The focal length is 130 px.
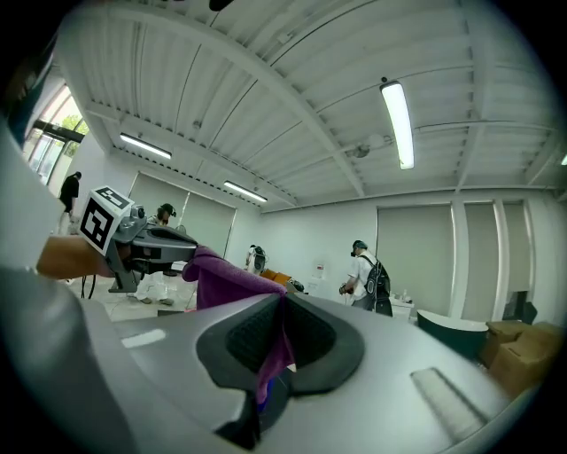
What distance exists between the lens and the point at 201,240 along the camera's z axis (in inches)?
166.17

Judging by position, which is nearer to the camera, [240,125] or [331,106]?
[331,106]

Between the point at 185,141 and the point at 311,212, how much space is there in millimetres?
3487

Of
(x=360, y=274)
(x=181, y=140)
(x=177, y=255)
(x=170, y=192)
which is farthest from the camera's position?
(x=170, y=192)

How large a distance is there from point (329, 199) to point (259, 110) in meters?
2.547

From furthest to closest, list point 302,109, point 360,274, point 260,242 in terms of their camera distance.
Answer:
point 260,242 > point 360,274 > point 302,109

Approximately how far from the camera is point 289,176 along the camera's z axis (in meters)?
2.914

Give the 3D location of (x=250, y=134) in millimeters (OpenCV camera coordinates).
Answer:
(-497, -1457, 1851)

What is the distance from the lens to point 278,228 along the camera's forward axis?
4.600 meters

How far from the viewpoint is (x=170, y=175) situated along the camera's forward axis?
329.0 cm

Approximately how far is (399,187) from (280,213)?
356.0cm

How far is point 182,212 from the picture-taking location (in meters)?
3.769

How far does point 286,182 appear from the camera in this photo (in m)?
3.184

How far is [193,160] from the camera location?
8.952ft

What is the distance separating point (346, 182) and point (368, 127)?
140.8 cm

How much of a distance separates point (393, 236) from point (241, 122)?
11.282 feet

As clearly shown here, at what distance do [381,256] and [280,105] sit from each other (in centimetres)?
316.0

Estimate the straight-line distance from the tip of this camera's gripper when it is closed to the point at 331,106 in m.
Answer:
1.899

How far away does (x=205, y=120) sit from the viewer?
158.3 centimetres

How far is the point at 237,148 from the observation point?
2.212 metres

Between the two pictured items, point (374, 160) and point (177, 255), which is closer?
point (177, 255)

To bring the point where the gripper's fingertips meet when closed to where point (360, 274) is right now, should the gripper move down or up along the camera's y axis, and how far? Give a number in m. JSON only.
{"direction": "down", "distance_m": 0.594}

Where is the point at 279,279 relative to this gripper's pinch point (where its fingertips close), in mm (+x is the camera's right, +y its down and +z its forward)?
(-59, 1485, 3626)

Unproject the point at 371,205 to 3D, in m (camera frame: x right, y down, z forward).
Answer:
(2.038, -0.484, 2.701)

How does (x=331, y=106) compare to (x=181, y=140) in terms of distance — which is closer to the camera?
(x=331, y=106)

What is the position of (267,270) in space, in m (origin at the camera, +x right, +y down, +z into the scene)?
(-0.493, 1.458, 4.376)

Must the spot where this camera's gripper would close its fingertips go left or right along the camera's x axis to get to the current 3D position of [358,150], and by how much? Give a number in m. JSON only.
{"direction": "right", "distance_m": 0.932}
